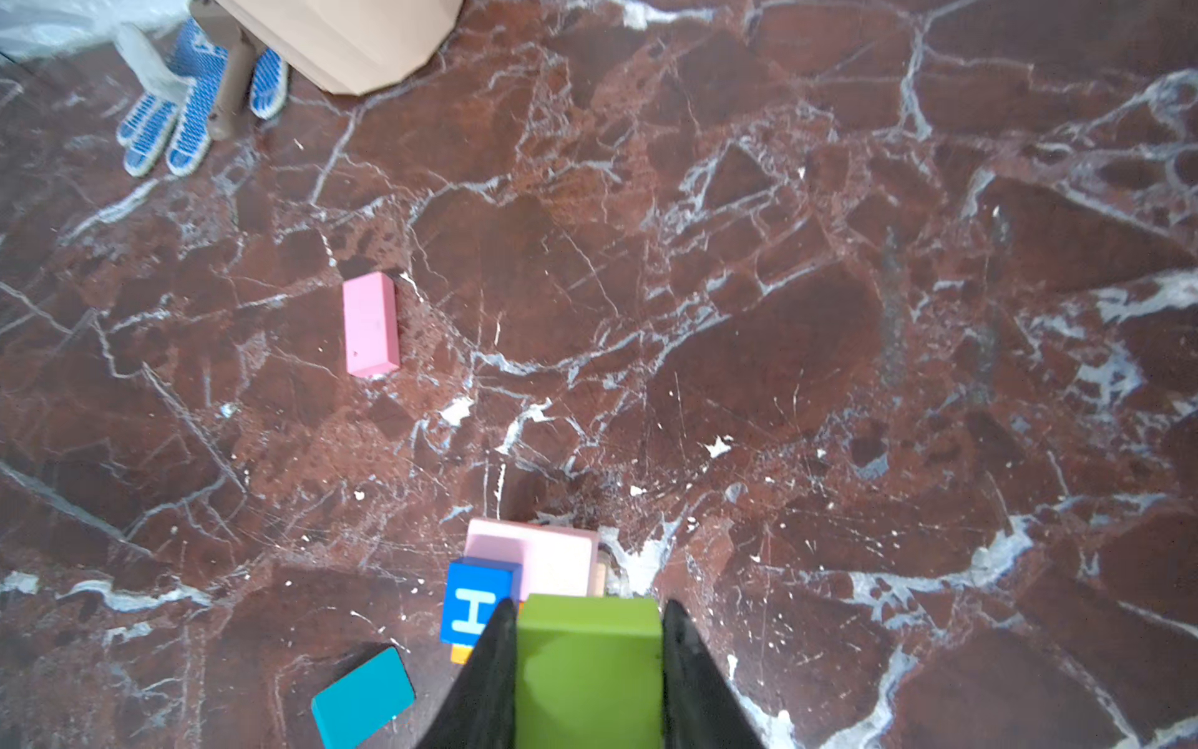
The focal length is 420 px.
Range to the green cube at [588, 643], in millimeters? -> Its depth is about 80 mm.
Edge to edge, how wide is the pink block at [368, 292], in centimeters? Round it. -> It measures about 3 cm.
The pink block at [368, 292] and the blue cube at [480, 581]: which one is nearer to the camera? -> the blue cube
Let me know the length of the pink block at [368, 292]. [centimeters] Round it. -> Approximately 6 cm.
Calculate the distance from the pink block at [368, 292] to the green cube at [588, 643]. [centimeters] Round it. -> Roughly 26 cm.
